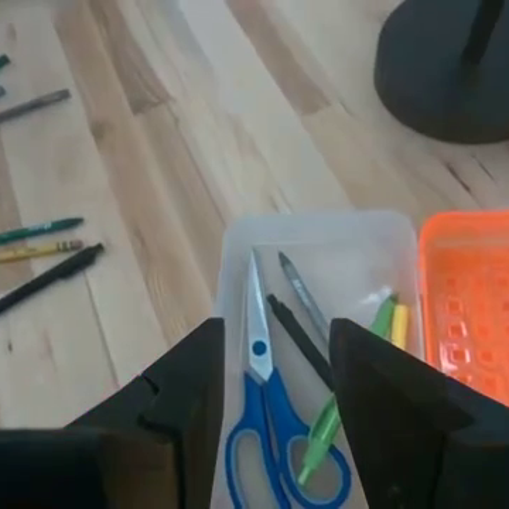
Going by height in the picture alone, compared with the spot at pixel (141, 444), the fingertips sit higher.
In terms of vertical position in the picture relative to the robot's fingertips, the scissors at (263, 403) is further down.
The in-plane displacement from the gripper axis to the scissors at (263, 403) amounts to 0.8 cm to the right and 14.2 cm down.
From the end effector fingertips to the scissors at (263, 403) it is 21.1 cm.
